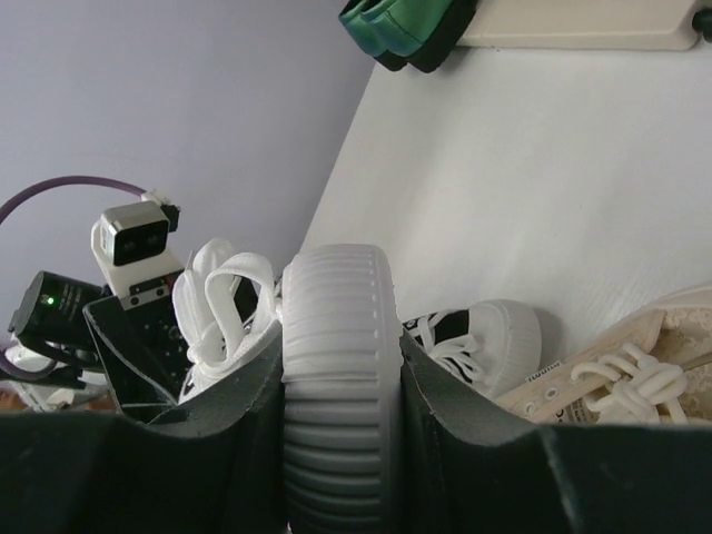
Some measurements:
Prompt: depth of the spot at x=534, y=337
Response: 32.5 cm.

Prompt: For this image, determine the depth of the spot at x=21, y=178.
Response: 70.5 cm.

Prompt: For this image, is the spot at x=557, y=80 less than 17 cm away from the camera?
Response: No.

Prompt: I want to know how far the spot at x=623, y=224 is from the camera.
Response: 31.5 cm.

